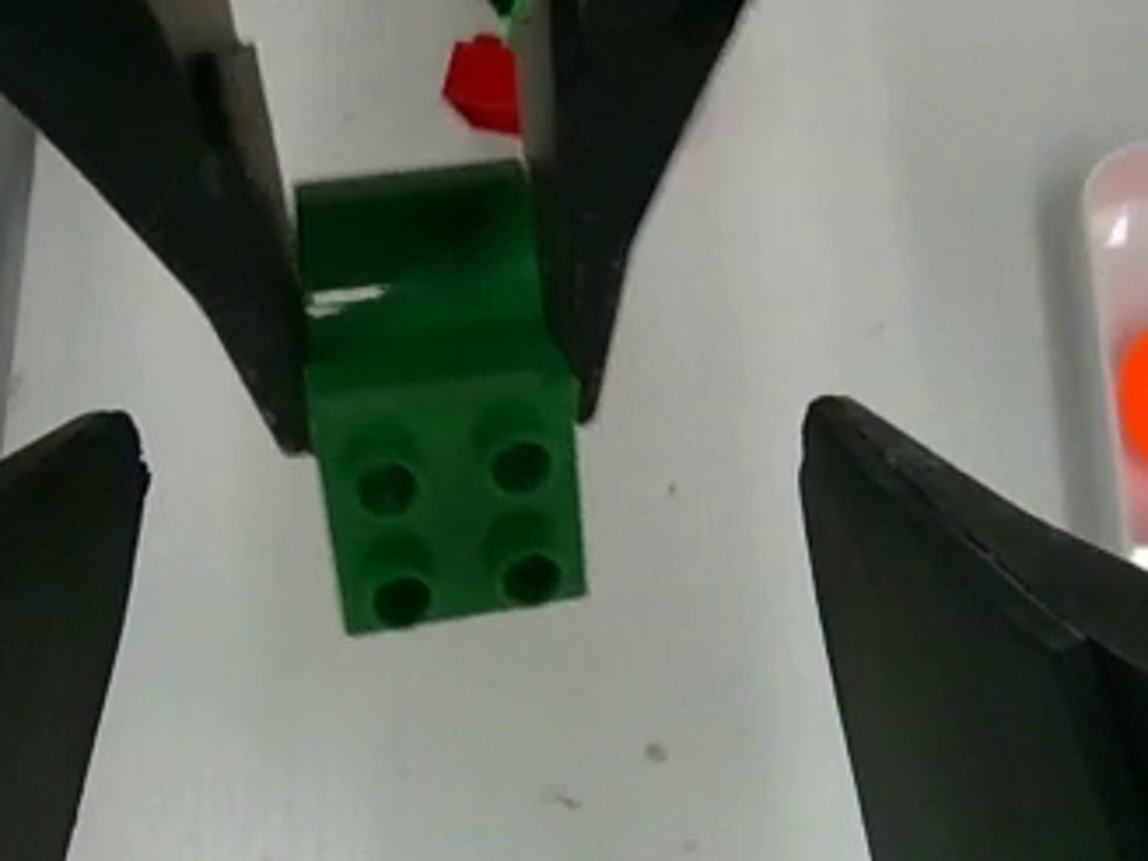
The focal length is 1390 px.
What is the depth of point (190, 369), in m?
0.44
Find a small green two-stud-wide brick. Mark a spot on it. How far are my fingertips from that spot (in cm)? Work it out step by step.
Where the fingertips would meet: pixel (469, 437), depth ≈ 14.9 cm
Small green two-stud-wide brick: pixel (446, 397), depth ≈ 16.5 cm
Ahead = object depth - fingertip depth = 16.5 - 14.9 = 1.6 cm
Right of the fingertips ≈ -0.3 cm
Down from the fingertips ≈ -0.3 cm
Distance = sqrt(ahead^2 + right^2 + down^2) = sqrt(1.6^2 + (-0.3)^2 + (-0.3)^2) = 1.7 cm
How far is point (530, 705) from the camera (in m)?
0.38
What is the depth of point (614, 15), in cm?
13.3
